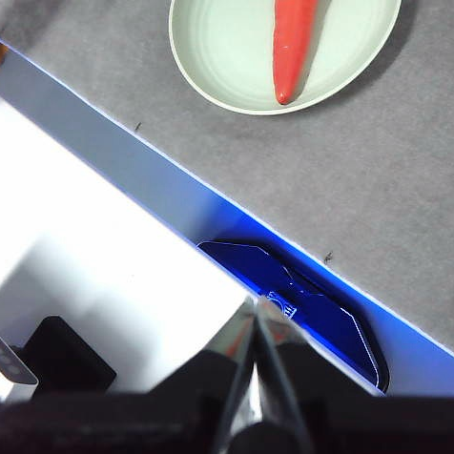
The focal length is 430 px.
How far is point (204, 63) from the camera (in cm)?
39.2
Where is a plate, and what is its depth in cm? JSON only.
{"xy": [220, 37], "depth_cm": 39.5}
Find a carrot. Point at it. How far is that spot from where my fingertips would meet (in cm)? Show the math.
Where the fingertips would meet: at (256, 310), depth ~ 13.4 cm
Carrot: at (294, 14), depth ~ 34.3 cm
Forward = object depth - fingertip depth = 34.3 - 13.4 = 20.9 cm
Right of the fingertips ~ 3.0 cm
Down from the fingertips ~ -19.5 cm
Distance = sqrt(forward**2 + right**2 + down**2) = sqrt(20.9**2 + 3.0**2 + (-19.5)**2) = 28.7 cm
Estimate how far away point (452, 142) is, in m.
0.326
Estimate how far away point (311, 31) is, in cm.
36.4
